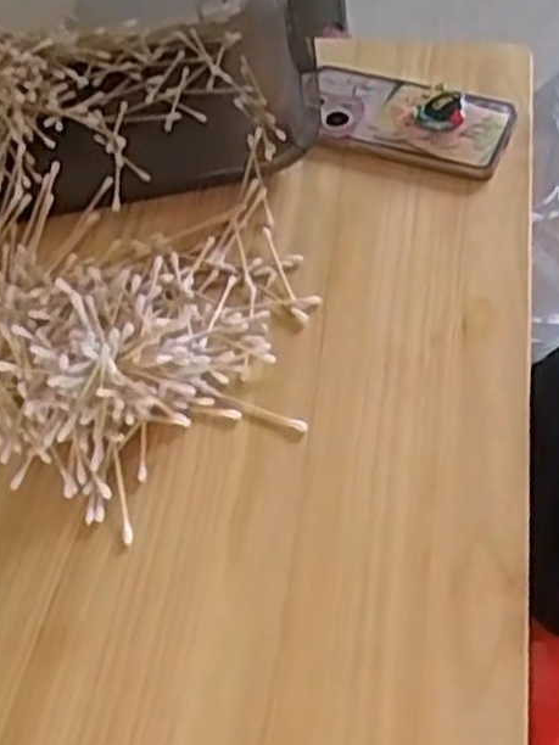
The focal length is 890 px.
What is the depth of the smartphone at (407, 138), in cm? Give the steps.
Edges: (319, 101), (507, 144)
Physical size across the view ~ 14.3 cm
Size in the image = sqrt((507 - 319)**2 + (144 - 101)**2) = 193 px
Distance = focal length * physical size / size in the image = 890 * 14.3 / 193 = 65.9 cm
